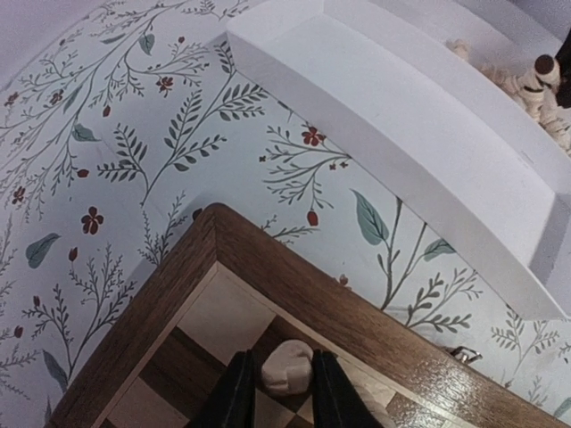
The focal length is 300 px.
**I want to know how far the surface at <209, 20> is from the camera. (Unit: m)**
It's roughly 0.220 m from the lens.

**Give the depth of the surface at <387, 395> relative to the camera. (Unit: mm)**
Maybe 105 mm.

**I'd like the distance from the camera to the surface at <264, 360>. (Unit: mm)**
111 mm, roughly.

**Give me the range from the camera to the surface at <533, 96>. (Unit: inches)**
Around 5.8 in.

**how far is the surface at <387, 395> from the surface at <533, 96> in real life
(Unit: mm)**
Best guess: 202 mm.

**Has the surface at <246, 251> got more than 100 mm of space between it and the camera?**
yes

